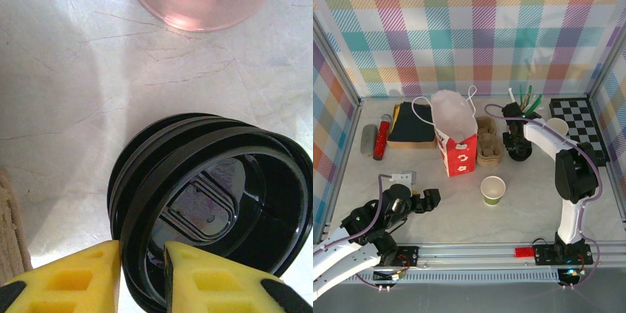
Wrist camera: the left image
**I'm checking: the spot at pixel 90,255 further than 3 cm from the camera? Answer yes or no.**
yes

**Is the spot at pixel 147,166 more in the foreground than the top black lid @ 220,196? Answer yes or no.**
yes

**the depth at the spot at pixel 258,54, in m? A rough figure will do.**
It's 0.15 m away.

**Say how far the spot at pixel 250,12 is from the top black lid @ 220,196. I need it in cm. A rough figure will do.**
Close to 10 cm.

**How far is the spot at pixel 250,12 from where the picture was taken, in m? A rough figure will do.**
Around 0.14 m.

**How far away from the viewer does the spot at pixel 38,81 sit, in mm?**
The spot at pixel 38,81 sits about 143 mm away.

